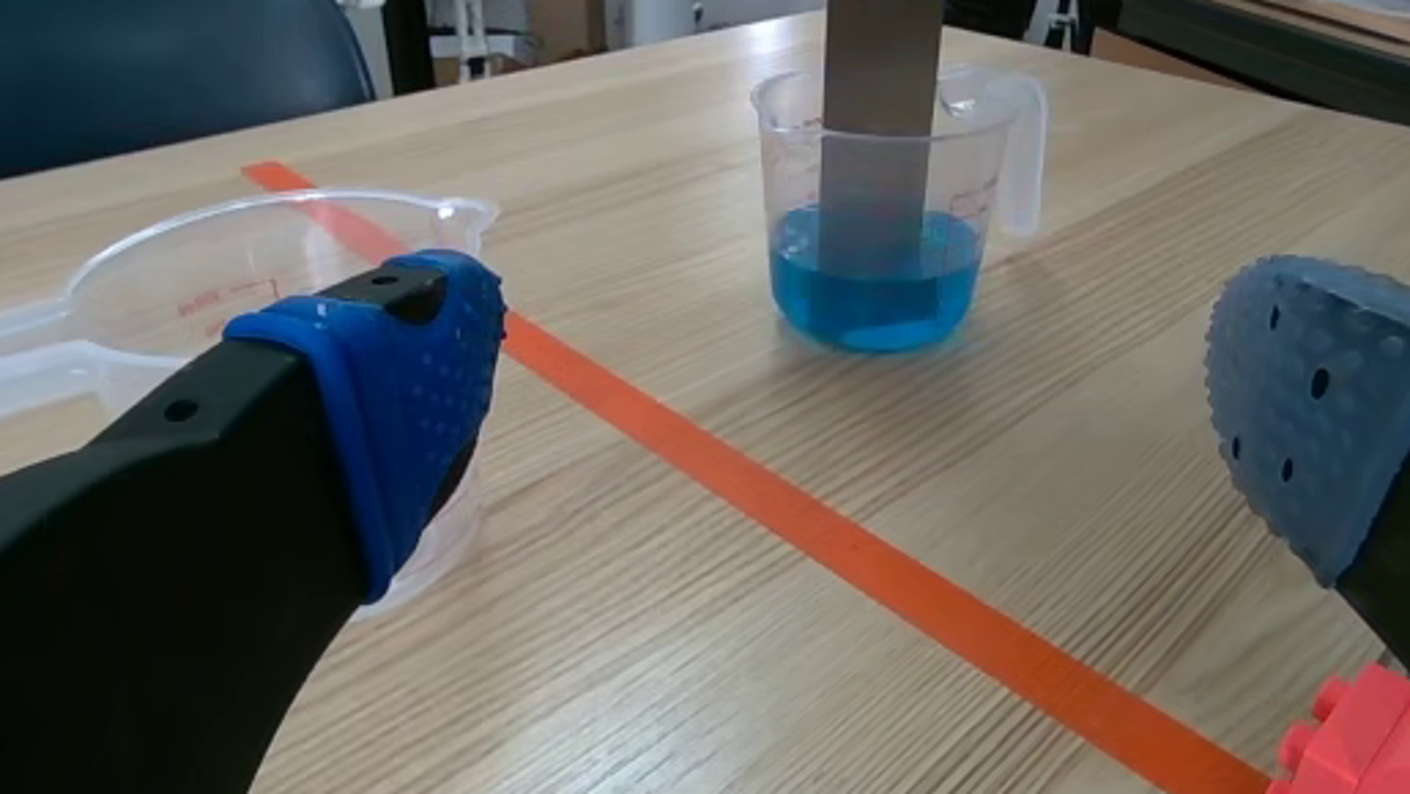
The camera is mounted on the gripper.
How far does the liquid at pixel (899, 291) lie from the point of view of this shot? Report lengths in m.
0.373 m
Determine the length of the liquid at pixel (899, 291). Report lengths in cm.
7.1 cm
